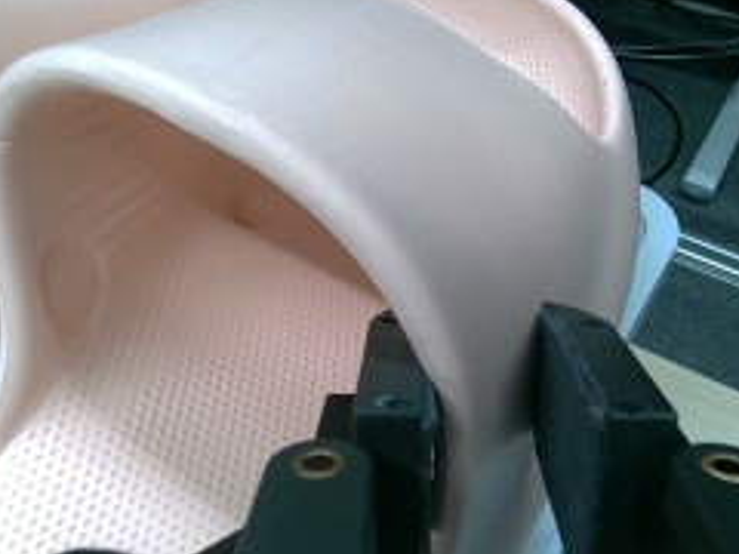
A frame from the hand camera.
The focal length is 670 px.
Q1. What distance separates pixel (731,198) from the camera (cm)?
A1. 138.8 cm.

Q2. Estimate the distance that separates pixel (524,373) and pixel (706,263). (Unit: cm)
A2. 134.5 cm.

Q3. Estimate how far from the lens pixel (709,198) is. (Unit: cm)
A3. 138.7 cm.

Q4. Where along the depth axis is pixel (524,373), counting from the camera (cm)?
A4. 10.2 cm.

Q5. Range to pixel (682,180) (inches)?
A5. 56.3 in.

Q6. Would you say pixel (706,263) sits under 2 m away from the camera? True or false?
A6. True.

